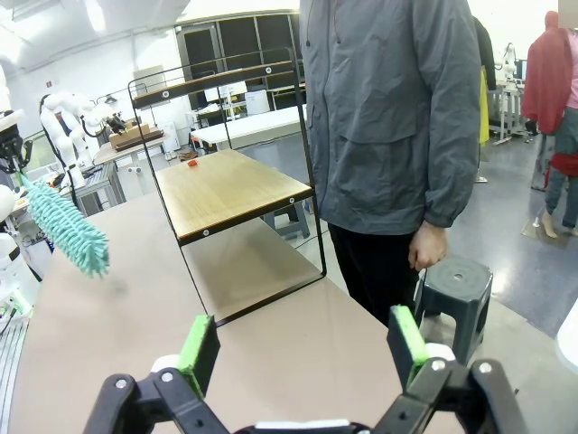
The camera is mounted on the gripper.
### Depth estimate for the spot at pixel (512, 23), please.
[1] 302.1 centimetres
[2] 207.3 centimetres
[1] 302.1 centimetres

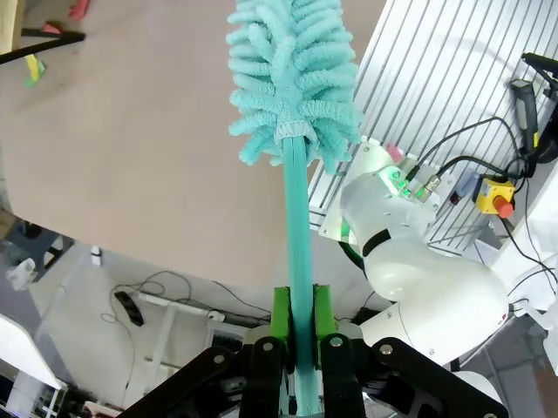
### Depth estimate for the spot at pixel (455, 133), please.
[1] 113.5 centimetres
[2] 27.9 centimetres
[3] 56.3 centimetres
[3] 56.3 centimetres

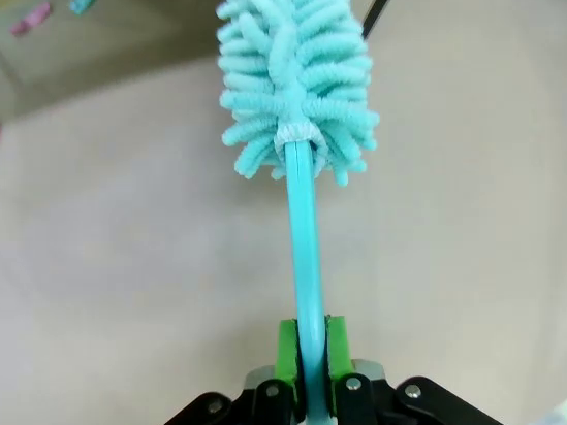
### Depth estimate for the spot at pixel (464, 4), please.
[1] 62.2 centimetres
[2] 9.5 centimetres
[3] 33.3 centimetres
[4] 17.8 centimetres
[3] 33.3 centimetres

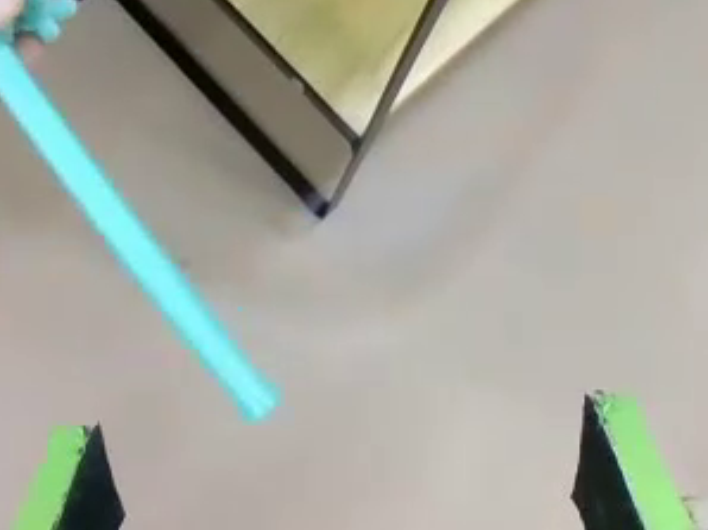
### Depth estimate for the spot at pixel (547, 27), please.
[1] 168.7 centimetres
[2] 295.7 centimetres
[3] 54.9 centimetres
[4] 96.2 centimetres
[3] 54.9 centimetres

